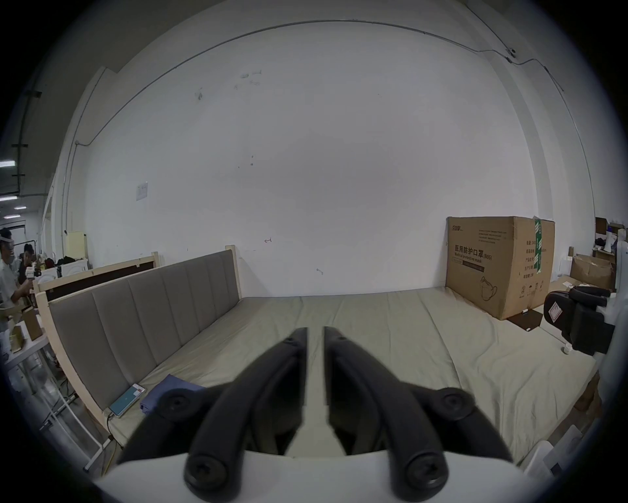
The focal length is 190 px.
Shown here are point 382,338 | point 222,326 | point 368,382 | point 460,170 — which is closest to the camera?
point 368,382

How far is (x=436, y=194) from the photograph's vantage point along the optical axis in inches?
41.91

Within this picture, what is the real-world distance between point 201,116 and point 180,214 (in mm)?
881

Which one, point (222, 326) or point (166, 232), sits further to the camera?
point (166, 232)

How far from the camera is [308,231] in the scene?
1179 millimetres

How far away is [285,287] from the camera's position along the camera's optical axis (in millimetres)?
1241

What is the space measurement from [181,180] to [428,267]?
2.024 metres

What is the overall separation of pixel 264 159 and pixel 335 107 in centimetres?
62.5

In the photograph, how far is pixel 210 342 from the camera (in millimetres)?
669

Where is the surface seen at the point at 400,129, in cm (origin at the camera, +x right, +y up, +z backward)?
(60.1, 85.5, -102.2)

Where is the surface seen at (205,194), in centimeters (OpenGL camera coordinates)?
(-82.1, 43.5, -120.8)

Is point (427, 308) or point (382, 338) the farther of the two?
point (427, 308)

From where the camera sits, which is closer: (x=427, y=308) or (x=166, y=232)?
(x=427, y=308)

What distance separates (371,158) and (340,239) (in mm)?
574

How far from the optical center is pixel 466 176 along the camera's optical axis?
1008 millimetres

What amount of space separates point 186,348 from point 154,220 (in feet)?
4.415

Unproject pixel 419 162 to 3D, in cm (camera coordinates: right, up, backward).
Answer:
(71.8, 61.3, -104.5)

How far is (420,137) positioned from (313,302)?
134.9 cm

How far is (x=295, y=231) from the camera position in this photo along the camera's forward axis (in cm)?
118.7

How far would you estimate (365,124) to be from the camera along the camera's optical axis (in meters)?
1.044

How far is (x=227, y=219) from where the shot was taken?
1216 millimetres

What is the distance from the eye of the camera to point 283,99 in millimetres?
1062

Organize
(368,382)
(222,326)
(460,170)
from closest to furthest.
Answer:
(368,382) → (222,326) → (460,170)
